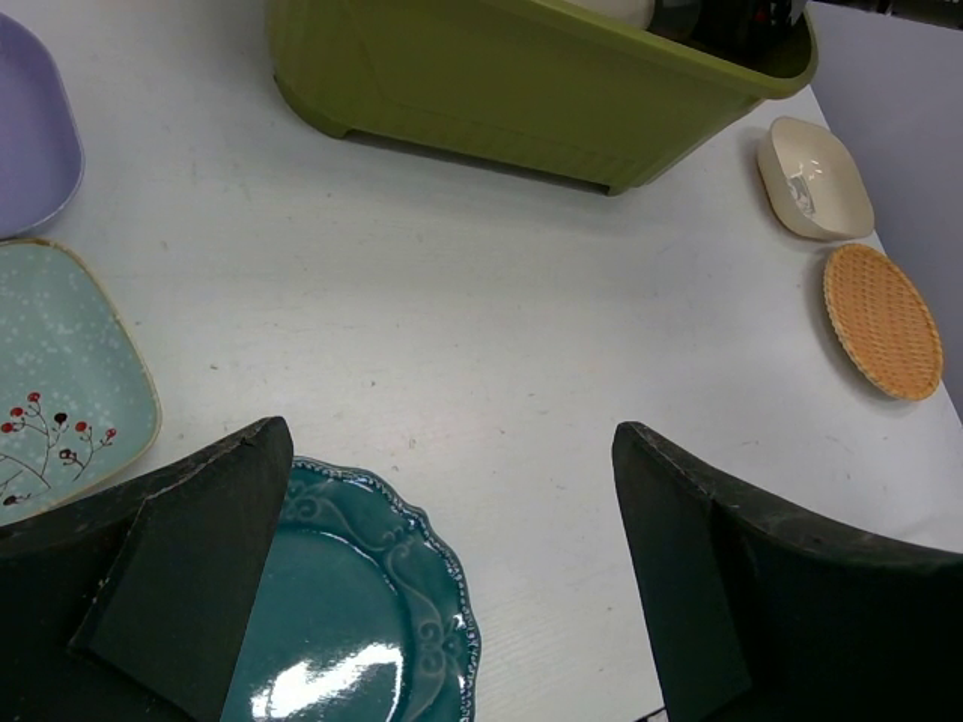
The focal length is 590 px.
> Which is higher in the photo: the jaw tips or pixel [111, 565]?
The jaw tips
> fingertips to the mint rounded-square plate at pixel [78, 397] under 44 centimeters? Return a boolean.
True
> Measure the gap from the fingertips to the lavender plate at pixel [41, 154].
~32.2 centimeters
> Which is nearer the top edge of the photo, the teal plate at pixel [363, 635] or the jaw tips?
The jaw tips
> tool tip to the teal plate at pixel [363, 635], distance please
~22.3 centimeters
